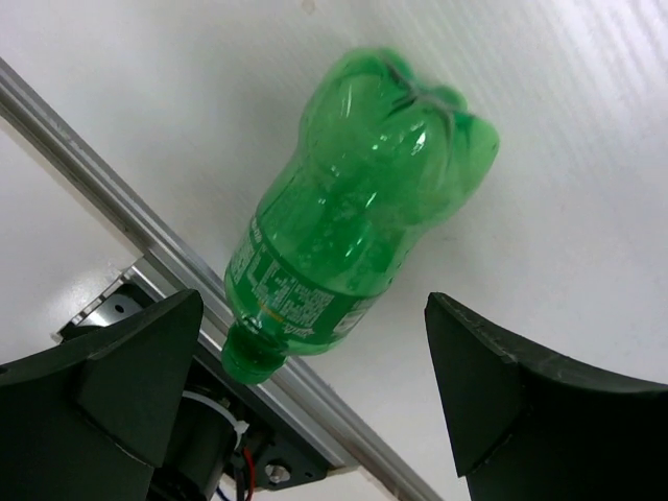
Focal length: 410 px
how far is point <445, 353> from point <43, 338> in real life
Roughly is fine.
About 299 mm.
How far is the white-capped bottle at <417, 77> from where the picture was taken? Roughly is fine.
Not visible.
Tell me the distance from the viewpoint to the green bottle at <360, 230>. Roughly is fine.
About 130 mm.
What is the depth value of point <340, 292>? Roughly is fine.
About 139 mm.
